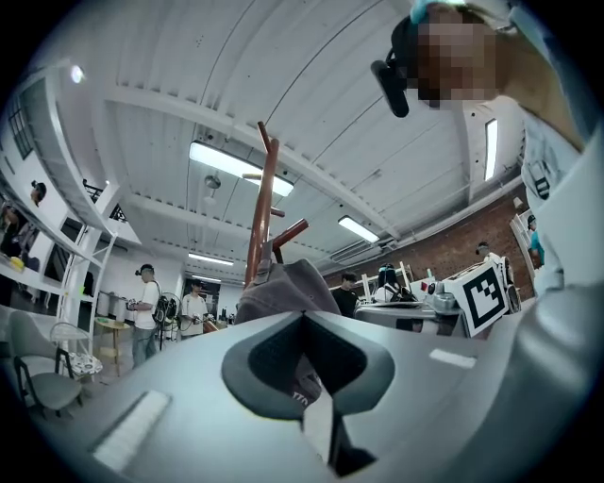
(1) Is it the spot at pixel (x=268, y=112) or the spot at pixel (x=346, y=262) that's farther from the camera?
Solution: Of the spot at pixel (x=268, y=112) and the spot at pixel (x=346, y=262), the one farther from the camera is the spot at pixel (x=346, y=262).
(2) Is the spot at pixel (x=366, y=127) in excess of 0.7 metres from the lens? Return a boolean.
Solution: true
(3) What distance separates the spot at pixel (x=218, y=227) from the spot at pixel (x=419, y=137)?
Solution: Taking depth into account, the spot at pixel (x=218, y=227) and the spot at pixel (x=419, y=137) are 3.63 metres apart.
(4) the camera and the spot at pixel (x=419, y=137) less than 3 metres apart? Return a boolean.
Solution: true
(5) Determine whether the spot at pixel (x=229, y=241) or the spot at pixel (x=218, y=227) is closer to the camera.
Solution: Of the spot at pixel (x=218, y=227) and the spot at pixel (x=229, y=241), the one nearer the lens is the spot at pixel (x=218, y=227).
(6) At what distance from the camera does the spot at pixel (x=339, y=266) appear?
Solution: Relative to the camera, the spot at pixel (x=339, y=266) sits at a depth of 4.45 metres.
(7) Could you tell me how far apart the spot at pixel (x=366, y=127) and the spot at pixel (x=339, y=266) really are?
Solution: Measured point to point, the spot at pixel (x=366, y=127) and the spot at pixel (x=339, y=266) are 3.84 metres apart.
